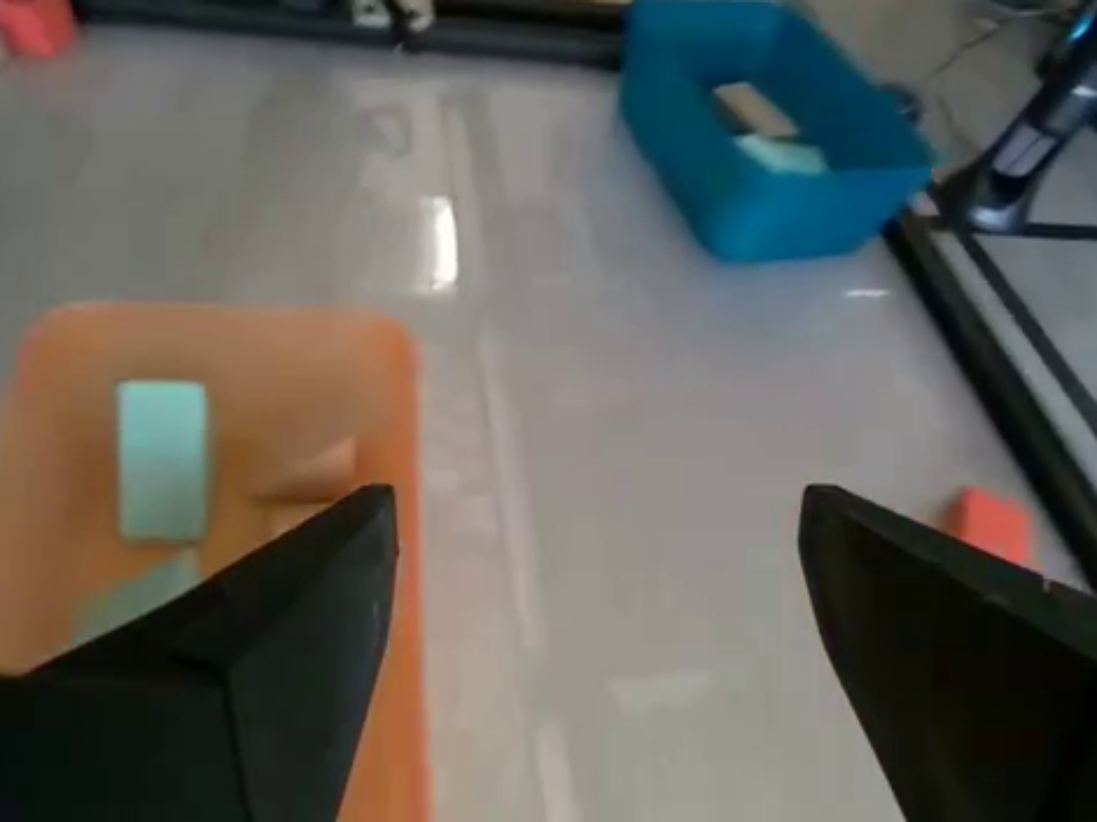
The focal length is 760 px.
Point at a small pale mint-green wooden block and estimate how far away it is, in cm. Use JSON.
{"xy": [159, 405], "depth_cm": 27.1}
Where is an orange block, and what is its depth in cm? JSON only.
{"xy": [983, 519], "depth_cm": 33.3}
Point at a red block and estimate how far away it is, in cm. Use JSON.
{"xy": [36, 36], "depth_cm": 44.6}
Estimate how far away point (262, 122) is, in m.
0.45
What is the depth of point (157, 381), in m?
0.28
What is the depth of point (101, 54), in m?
0.47
